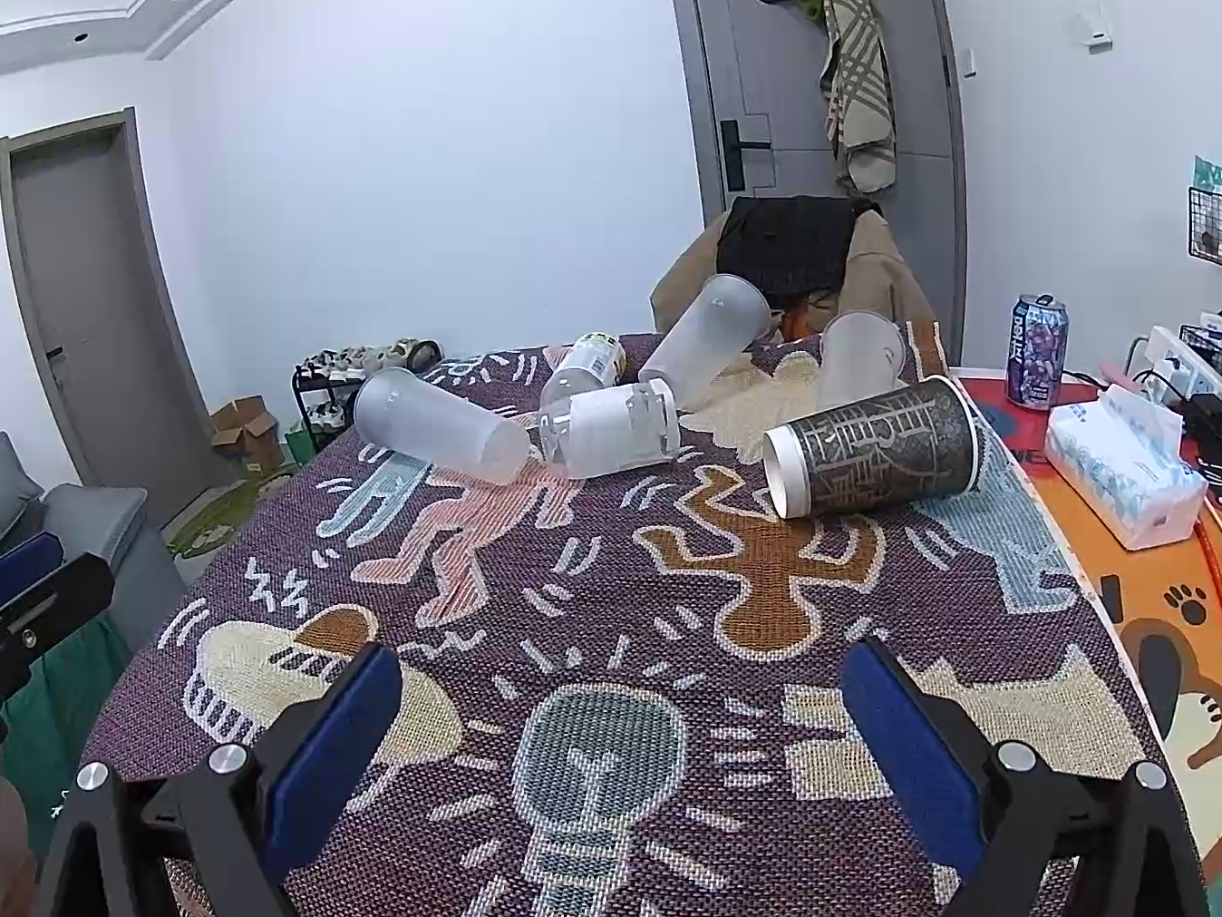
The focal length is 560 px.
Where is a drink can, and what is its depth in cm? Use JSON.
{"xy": [1039, 320], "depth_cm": 41.8}
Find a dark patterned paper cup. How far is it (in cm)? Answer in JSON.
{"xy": [908, 443], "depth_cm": 32.0}
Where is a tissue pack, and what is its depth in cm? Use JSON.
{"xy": [1084, 439], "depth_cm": 32.6}
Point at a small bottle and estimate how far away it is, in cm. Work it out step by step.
Position in the image: (601, 431)
Edge pixels: (541, 444), (677, 416)
Span in pixels = √((677 − 541)² + (444 − 416)²) = 139 px
Physical span ≈ 11.0 cm
Depth = focal length × physical span ÷ span in pixels = 560 × 11.0 ÷ 139 = 44.3 cm
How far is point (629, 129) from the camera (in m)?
1.535
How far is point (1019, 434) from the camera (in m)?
0.432
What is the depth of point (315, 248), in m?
1.898
